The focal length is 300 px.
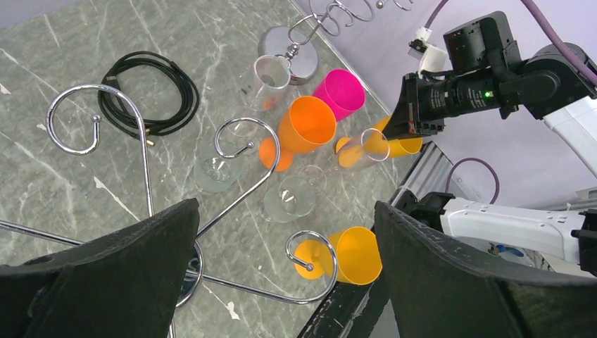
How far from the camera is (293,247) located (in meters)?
0.583

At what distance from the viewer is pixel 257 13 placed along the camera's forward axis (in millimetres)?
713

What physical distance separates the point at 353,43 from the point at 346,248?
1.790 feet

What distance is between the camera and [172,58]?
58.8 centimetres

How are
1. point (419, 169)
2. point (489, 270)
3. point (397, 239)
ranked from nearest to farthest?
point (489, 270)
point (397, 239)
point (419, 169)

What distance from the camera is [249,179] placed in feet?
1.921

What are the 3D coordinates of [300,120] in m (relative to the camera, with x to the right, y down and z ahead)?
(0.004, -0.087, 0.531)

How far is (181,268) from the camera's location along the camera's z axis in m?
0.129

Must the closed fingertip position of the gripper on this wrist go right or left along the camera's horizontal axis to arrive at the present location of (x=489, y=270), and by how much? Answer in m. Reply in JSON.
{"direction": "right", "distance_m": 0.049}

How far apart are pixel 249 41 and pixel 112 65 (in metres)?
0.282

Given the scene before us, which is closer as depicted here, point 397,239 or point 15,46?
point 397,239

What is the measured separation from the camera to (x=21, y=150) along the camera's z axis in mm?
444

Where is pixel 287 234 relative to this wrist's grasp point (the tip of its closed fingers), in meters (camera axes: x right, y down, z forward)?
(-0.013, 0.106, 0.437)

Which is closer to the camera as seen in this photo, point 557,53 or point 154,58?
point 557,53

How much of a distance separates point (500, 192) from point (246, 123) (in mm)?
697

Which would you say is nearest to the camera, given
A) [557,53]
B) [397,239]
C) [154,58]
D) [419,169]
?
[397,239]

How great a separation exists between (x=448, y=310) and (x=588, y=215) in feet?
1.695

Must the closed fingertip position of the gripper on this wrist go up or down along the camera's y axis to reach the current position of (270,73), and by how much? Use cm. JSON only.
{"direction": "up", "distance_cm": 17.3}

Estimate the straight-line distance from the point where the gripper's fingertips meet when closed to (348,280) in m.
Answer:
0.322

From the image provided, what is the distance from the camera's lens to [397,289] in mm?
114

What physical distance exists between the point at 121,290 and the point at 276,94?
0.416 metres

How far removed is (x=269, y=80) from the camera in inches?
19.42

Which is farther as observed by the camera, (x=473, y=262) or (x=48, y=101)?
(x=48, y=101)

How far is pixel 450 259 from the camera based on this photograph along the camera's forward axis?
0.259ft

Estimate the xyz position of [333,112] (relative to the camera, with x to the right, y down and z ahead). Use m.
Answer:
(0.062, -0.102, 0.529)

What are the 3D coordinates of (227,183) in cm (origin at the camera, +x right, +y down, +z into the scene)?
(-12.9, 2.3, 56.2)

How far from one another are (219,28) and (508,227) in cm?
66.9
